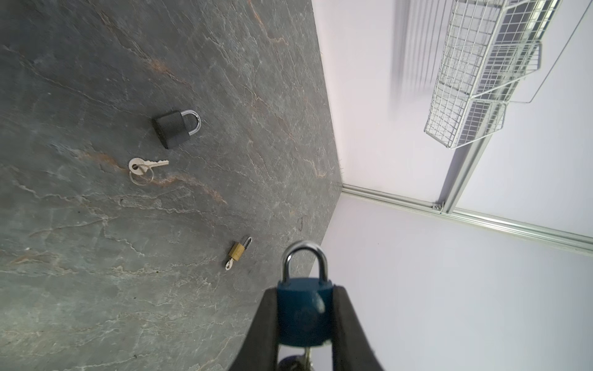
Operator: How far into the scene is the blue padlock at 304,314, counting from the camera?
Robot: Approximately 8.1 cm.
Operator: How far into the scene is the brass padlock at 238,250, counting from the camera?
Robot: Approximately 36.2 cm.
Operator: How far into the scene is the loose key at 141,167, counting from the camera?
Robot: Approximately 21.6 cm.
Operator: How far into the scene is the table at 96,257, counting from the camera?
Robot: Approximately 19.9 cm.
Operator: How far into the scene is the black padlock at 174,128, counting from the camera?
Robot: Approximately 22.9 cm.
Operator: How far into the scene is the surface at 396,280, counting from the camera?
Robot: Approximately 69.8 cm.
